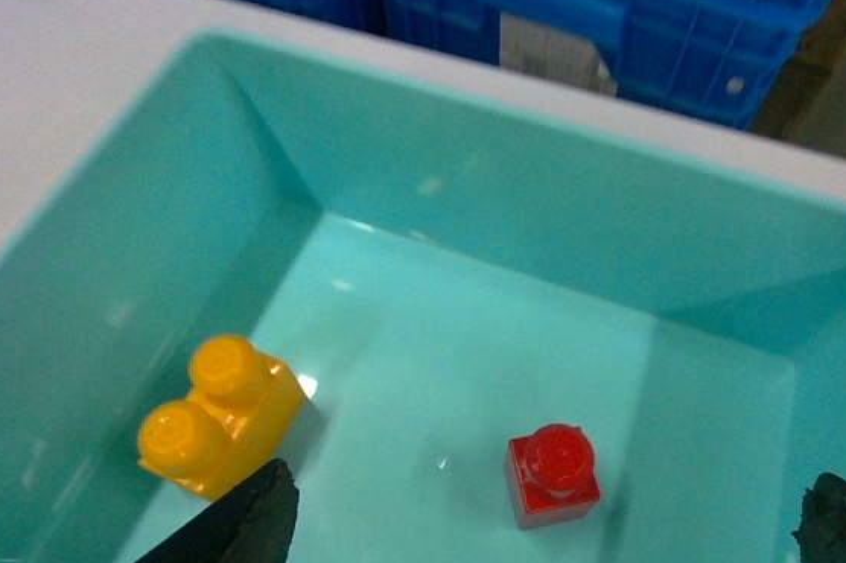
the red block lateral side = right
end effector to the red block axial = 100 mm
